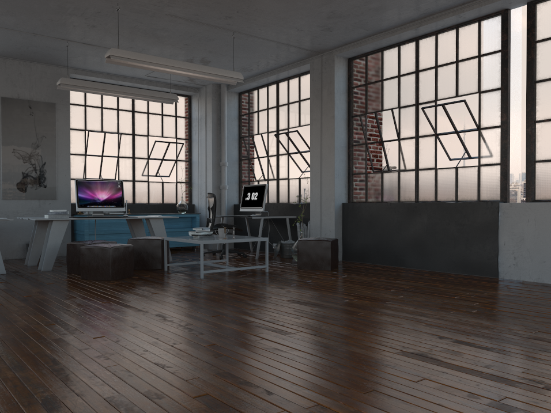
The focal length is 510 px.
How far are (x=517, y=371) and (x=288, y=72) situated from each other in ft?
23.3

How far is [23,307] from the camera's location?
428 centimetres

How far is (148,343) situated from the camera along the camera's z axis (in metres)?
3.17

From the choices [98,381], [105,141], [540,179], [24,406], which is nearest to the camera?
[24,406]

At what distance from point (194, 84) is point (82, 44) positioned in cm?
275

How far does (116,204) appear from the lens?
7.72 meters

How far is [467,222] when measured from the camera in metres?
6.30

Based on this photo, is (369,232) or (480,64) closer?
(480,64)

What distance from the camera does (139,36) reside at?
727 centimetres

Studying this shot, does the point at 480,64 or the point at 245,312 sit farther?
the point at 480,64

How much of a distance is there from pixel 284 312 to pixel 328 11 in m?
4.02

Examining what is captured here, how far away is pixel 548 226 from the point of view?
5563 millimetres

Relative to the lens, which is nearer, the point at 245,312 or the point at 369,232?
the point at 245,312

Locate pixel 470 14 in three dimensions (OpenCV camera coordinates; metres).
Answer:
(2.36, -2.32, 6.24)

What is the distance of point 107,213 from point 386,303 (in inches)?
237

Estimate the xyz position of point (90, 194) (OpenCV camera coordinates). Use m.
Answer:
(-2.72, -0.18, 7.51)

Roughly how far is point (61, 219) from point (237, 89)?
4.66 m

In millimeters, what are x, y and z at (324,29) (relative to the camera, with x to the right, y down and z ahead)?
(670, -2412, 6991)

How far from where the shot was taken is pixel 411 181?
715 cm

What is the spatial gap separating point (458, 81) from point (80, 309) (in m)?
5.23

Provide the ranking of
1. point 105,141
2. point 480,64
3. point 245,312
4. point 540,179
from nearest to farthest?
point 245,312, point 540,179, point 480,64, point 105,141

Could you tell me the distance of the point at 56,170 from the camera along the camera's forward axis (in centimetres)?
873

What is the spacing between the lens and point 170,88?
10095 millimetres
